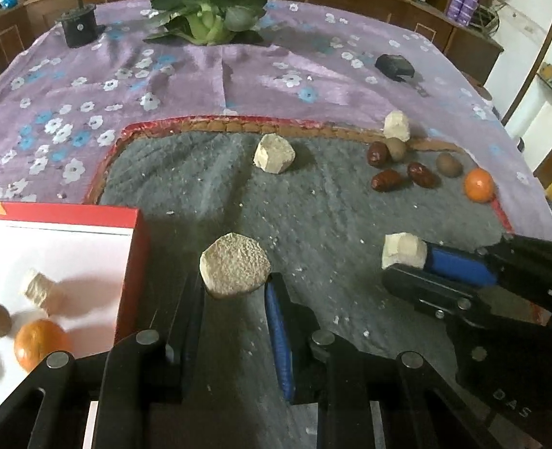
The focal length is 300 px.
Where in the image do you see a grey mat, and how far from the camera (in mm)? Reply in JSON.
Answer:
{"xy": [324, 205], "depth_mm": 227}

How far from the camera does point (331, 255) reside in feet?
0.677

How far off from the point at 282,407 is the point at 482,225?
249 millimetres

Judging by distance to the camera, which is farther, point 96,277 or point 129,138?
point 129,138

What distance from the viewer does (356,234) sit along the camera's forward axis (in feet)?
0.718

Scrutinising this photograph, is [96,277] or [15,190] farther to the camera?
[15,190]

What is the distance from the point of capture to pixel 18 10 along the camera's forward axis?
2.189 ft

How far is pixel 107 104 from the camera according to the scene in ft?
0.874

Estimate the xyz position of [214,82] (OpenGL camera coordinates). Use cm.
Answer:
(-6.6, 16.1, -30.4)

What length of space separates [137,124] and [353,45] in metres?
0.391

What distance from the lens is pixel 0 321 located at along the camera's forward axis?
112mm

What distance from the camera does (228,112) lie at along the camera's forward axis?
0.265m

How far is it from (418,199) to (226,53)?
11.20 inches

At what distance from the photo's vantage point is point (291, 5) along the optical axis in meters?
0.510

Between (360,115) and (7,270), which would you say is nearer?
(7,270)

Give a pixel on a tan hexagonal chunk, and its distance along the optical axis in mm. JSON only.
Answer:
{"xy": [235, 264], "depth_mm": 113}

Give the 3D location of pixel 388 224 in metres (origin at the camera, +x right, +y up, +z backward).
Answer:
(0.091, 0.000, -0.229)

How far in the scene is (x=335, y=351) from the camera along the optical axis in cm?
7.7

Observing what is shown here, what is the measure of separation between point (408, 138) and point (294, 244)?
0.168 metres
